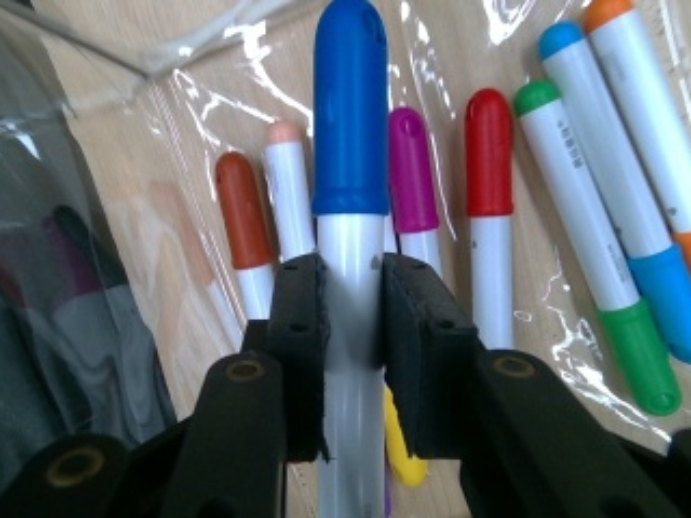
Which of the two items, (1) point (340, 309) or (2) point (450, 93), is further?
(2) point (450, 93)

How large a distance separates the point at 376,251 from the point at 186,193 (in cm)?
12.3

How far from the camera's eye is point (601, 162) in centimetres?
17.5

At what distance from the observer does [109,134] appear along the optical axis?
0.197m

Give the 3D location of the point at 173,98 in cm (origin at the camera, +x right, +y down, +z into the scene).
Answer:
(-7.3, -6.8, 19.2)

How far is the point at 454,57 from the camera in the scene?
184mm

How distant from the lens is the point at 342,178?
0.098 metres

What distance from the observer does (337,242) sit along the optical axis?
0.332ft

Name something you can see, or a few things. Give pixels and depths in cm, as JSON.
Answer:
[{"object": "blue cap", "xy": [348, 130], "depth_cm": 9.7}]

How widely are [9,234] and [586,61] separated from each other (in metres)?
0.260

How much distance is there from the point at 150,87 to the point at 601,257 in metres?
0.191

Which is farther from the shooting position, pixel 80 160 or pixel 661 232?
pixel 80 160

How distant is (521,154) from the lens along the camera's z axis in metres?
0.188

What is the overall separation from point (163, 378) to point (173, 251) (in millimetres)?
62

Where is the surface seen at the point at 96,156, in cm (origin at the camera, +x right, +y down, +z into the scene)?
(-11.0, -4.5, 19.8)

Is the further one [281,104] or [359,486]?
[281,104]

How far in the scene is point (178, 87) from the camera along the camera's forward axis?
19.2 centimetres

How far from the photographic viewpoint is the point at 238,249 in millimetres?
186
